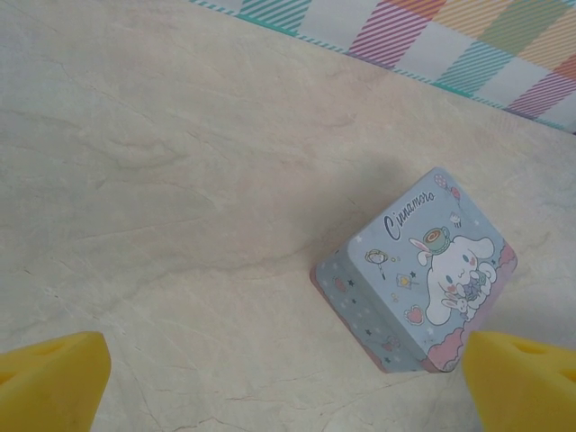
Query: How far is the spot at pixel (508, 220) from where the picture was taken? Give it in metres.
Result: 0.506
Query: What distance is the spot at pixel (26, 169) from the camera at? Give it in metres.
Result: 0.290
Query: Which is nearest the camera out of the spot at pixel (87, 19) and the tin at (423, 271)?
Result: tin at (423, 271)
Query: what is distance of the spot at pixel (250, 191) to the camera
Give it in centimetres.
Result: 36.3
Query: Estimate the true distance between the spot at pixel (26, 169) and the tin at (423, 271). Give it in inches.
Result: 13.6
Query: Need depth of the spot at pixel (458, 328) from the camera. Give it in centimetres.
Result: 29.2
